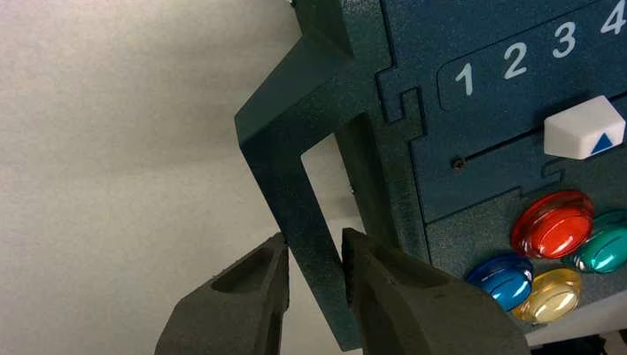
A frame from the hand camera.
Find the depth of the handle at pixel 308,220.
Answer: 12.7 cm
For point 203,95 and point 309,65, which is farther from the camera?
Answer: point 203,95
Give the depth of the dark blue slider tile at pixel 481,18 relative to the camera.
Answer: 10.4 cm
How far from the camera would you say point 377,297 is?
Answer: 9.9 cm
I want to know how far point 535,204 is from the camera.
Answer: 15.0 cm
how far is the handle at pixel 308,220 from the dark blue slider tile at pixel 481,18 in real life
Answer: 7.6 cm
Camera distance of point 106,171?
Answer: 19.3 cm
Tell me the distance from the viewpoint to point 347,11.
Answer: 9.5 cm
